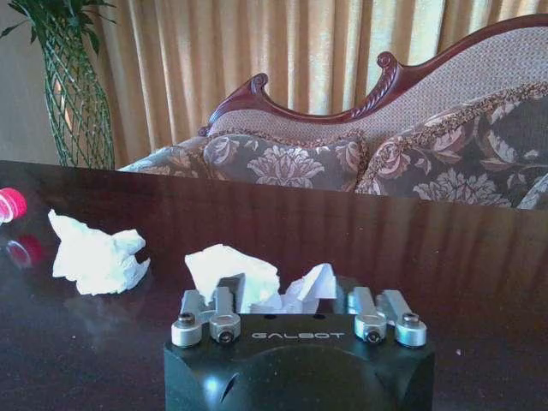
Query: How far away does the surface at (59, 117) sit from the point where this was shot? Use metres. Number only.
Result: 1.84
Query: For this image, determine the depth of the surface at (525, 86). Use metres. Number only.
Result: 1.09
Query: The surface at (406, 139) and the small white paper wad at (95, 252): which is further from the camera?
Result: surface at (406, 139)
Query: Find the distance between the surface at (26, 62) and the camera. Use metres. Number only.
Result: 2.31
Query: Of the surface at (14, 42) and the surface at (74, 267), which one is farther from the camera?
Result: surface at (14, 42)
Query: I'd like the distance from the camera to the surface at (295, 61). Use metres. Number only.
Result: 1.99
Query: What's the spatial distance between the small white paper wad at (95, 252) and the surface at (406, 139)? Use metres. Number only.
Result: 1.22
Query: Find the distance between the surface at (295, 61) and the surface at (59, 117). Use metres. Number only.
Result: 1.38
